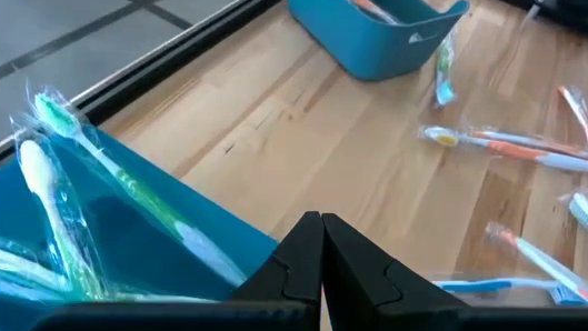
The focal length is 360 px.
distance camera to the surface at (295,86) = 391 millimeters
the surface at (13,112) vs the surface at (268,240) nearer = the surface at (268,240)
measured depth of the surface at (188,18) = 1948 millimeters
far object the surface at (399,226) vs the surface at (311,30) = the surface at (311,30)
